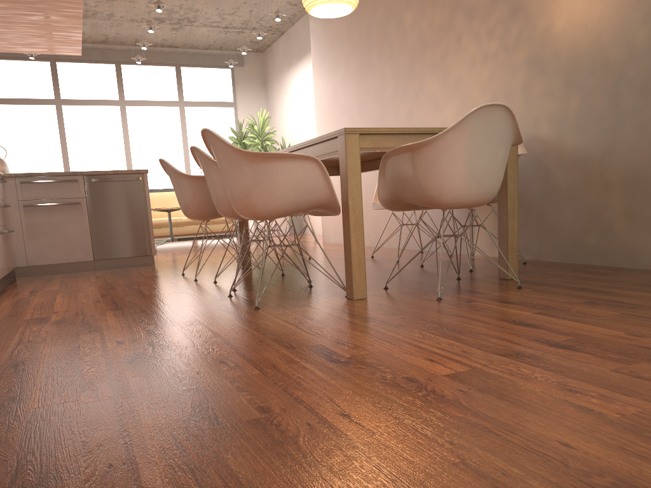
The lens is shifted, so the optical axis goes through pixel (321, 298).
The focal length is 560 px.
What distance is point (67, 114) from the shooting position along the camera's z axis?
31.1 feet

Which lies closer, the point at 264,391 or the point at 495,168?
the point at 264,391

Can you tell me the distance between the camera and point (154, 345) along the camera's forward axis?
6.62 feet

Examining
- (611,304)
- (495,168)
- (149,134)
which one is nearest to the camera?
(611,304)

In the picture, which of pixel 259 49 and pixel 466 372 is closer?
pixel 466 372

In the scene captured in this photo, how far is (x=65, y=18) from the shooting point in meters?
6.03

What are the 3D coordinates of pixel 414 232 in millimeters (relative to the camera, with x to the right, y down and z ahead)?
(881, -619, 5290)

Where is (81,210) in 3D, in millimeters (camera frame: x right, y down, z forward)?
(-2166, -794, 5070)

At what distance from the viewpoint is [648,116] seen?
3.04 meters

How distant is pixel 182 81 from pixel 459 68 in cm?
707

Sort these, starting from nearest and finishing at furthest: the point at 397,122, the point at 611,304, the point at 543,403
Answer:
the point at 543,403
the point at 611,304
the point at 397,122

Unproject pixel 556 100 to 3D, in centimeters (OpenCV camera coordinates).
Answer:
(151, -127, 359)

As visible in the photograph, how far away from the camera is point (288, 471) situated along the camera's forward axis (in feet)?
3.26

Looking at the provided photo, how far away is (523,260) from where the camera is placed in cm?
392

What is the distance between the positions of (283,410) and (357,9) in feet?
18.2

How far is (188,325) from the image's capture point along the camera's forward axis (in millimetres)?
2366

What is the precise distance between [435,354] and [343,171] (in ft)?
4.13

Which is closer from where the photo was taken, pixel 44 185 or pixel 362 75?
pixel 44 185

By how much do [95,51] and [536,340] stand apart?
32.5ft

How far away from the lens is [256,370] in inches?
64.2

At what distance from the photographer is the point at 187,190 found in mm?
3884

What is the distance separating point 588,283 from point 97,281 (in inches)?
132

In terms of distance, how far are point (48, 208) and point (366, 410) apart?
15.1 ft
